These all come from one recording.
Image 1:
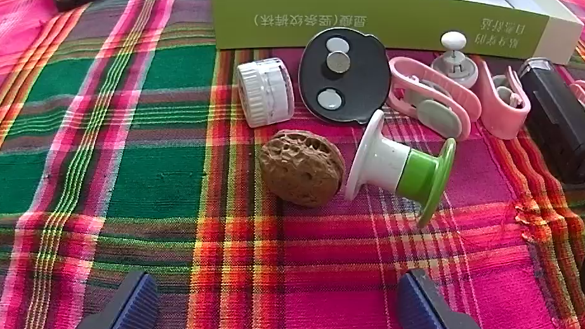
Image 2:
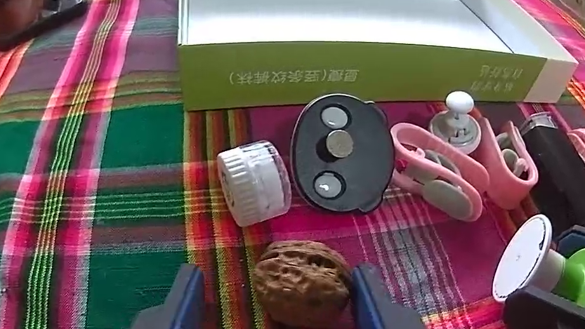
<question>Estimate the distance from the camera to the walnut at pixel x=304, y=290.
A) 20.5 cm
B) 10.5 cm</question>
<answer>B) 10.5 cm</answer>
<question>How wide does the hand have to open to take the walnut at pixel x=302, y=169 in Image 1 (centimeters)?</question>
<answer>3.0 cm</answer>
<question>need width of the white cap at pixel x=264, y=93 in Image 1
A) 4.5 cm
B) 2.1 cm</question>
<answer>B) 2.1 cm</answer>
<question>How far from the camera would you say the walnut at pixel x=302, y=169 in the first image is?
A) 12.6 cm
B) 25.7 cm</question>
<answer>A) 12.6 cm</answer>
